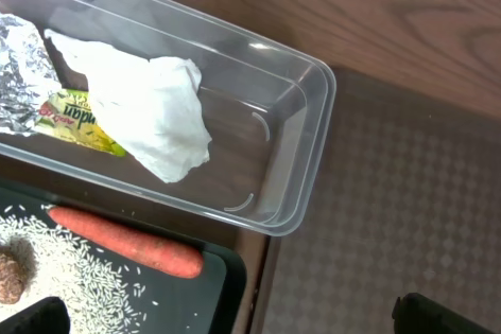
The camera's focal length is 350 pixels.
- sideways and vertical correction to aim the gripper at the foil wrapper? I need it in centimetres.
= 18.0 to the left, 2.8 up
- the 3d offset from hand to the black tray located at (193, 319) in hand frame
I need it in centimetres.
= 3.5 to the left, 16.5 down, 15.4 forward
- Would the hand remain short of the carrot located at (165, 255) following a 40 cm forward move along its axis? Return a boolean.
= False
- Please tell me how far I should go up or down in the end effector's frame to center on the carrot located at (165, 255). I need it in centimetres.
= 10.0 down
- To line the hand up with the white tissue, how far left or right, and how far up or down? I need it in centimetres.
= 7.5 to the left, 1.2 up
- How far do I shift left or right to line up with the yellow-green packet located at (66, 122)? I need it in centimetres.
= 14.1 to the left
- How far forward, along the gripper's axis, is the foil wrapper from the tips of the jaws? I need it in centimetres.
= 22.1
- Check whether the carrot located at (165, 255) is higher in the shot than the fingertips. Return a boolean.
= True
